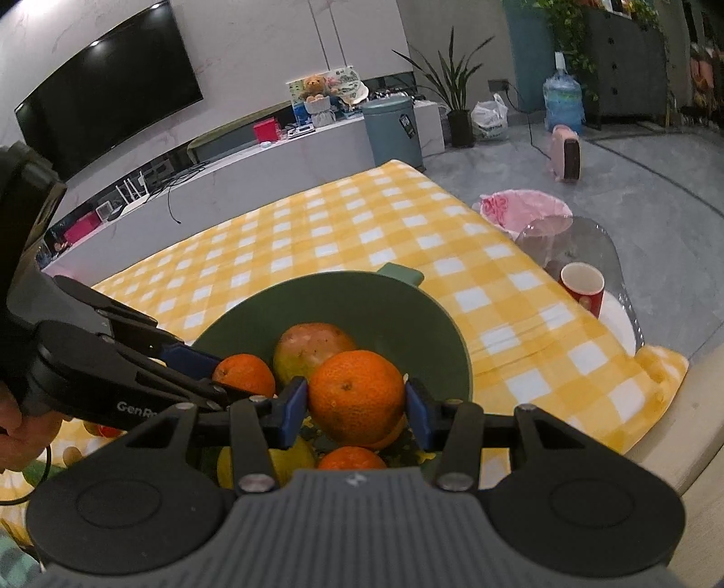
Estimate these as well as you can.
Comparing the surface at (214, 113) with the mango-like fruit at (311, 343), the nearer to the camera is the mango-like fruit at (311, 343).
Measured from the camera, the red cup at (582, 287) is 47.6 centimetres away.
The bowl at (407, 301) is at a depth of 22.8 centimetres.
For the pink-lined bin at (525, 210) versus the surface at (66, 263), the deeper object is the surface at (66, 263).
